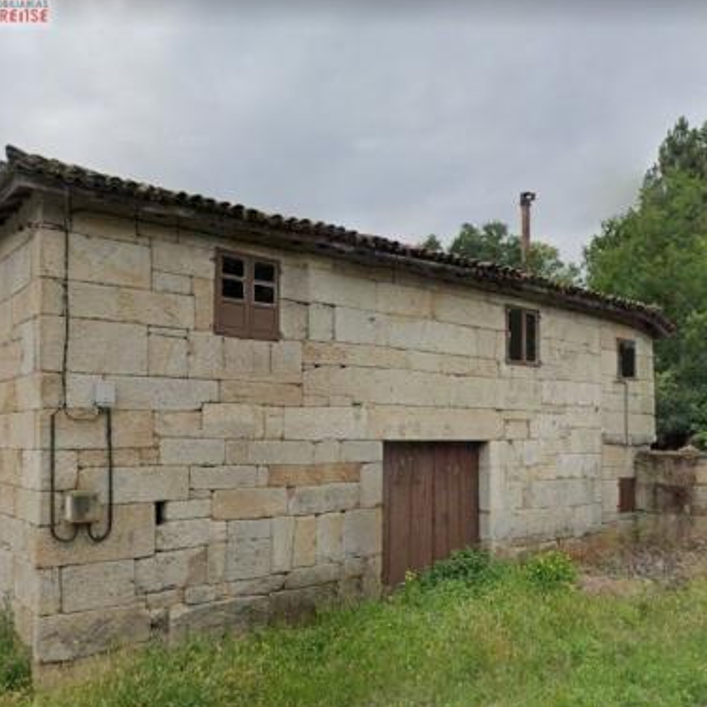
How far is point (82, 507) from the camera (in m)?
5.117
